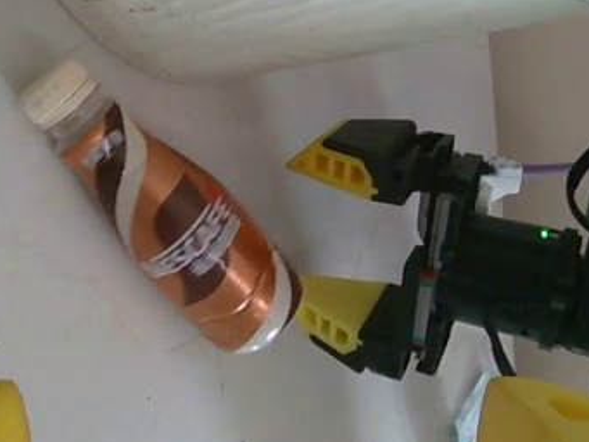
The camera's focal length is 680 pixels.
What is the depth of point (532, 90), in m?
0.779
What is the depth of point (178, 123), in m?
0.380
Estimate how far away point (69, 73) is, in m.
0.304
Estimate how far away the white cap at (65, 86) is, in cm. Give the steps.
Actual size ≈ 3.2 cm
Edge pixels: (29, 116), (85, 70)
Size in pixels = √((85 − 29)² + (116 − 70)²) = 72 px
Distance from the camera = focal length × actual size / size in pixels = 680 × 3.2 / 72 = 30.2 cm
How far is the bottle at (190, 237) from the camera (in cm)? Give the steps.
Actual size ≈ 16.8 cm
Edge pixels: (50, 73), (275, 336)
Size in pixels = √((275 − 50)² + (336 − 73)²) = 346 px
Distance from the camera = focal length × actual size / size in pixels = 680 × 16.8 / 346 = 33.0 cm
